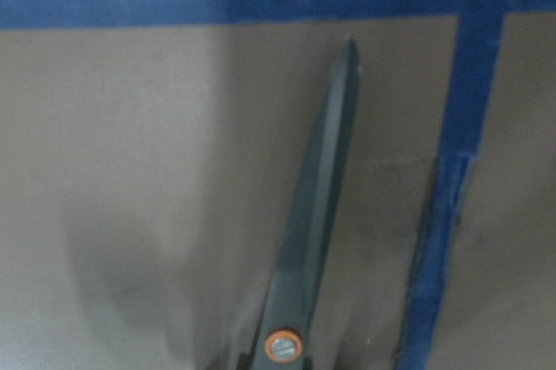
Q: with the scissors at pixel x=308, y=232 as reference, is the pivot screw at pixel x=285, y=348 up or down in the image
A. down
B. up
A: A
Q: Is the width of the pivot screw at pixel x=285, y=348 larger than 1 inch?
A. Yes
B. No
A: B
